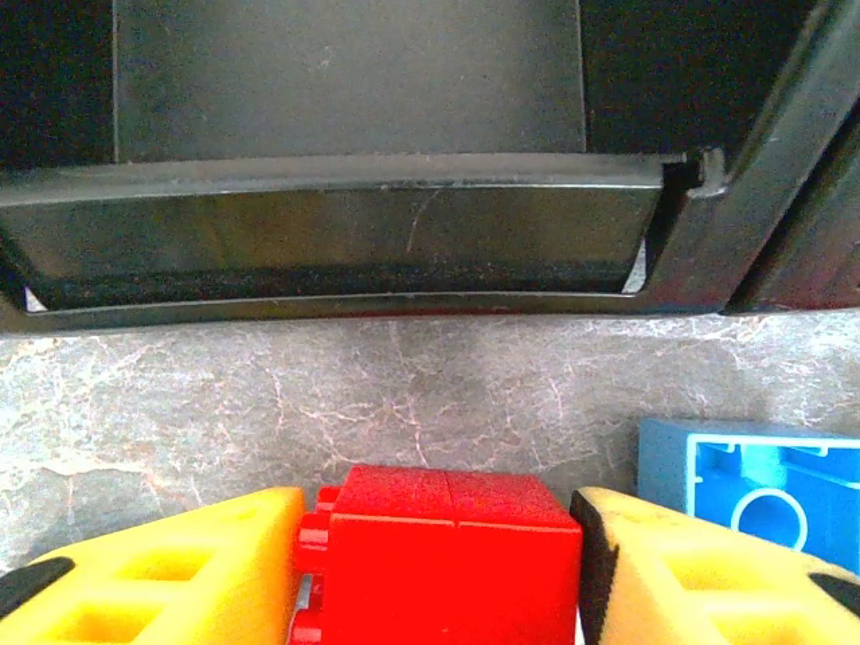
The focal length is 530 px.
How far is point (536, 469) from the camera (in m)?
0.111
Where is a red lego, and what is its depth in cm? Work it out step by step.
Pixel: (419, 556)
Endpoints: (296, 555), (579, 555)
Apparent size = 579 - 296 = 283 px
Physical size ≈ 4.4 cm
Depth = focal length × physical size / apparent size = 530 × 4.4 / 283 = 8.2 cm
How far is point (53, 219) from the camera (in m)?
0.068
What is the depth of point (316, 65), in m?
0.110
